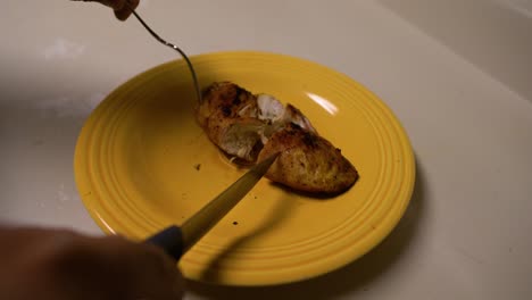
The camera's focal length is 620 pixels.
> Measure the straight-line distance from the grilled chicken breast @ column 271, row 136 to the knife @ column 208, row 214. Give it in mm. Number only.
130
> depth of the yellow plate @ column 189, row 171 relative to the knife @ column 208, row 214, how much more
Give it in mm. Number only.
107
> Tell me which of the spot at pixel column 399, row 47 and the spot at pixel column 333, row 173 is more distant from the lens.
spot at pixel column 399, row 47
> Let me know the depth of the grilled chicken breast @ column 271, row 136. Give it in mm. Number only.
516
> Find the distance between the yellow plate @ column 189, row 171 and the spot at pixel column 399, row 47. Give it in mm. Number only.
319
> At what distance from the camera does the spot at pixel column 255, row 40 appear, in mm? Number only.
707
